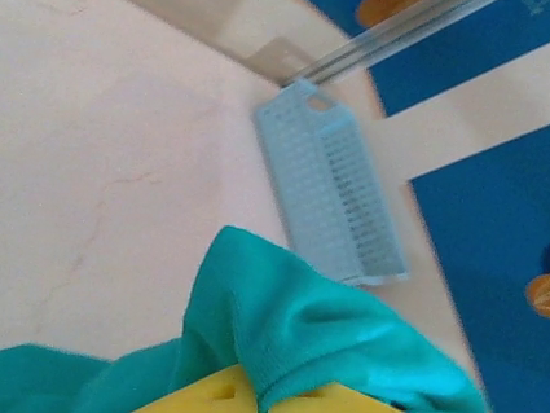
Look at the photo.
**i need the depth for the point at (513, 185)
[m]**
Somewhere near 0.753m.

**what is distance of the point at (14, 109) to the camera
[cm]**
Its depth is about 37.8cm.

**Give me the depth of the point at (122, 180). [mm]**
Depth: 450mm.

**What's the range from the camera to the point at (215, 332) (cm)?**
It's about 10.2cm away.

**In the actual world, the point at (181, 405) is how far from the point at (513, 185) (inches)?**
approx 30.4in

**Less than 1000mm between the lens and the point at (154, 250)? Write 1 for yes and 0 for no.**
1

